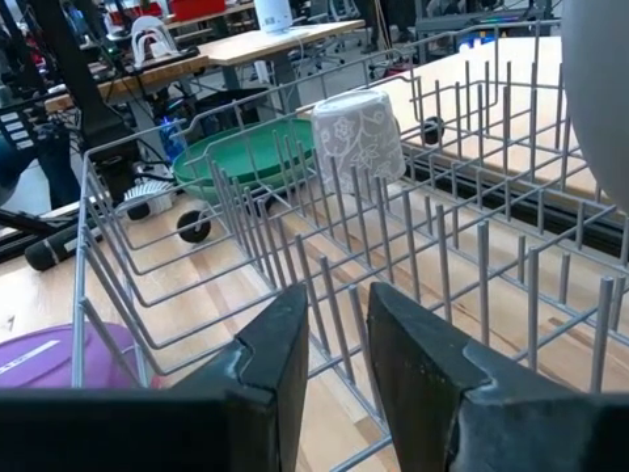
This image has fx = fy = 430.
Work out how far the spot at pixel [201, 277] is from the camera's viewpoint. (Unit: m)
around 0.481 m

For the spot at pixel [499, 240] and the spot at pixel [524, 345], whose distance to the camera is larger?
the spot at pixel [499, 240]

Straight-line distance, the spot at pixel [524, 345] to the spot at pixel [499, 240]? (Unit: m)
around 0.135 m

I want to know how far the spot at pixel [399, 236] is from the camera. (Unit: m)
around 0.448 m

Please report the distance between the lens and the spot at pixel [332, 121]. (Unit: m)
around 0.403 m

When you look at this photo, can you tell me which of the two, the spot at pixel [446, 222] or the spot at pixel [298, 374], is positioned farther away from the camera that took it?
the spot at pixel [446, 222]

